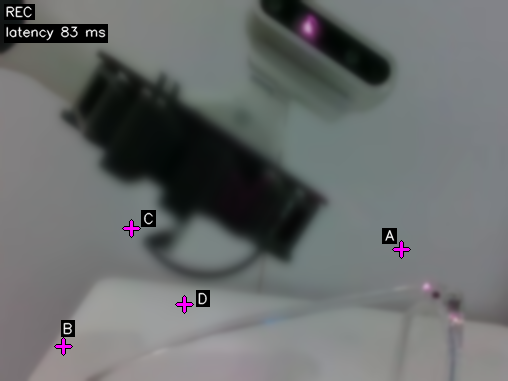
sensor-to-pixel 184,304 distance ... 67 cm
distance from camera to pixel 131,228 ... 76 cm
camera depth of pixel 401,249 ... 77 cm
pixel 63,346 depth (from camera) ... 53 cm
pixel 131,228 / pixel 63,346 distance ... 25 cm
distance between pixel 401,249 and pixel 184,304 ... 33 cm
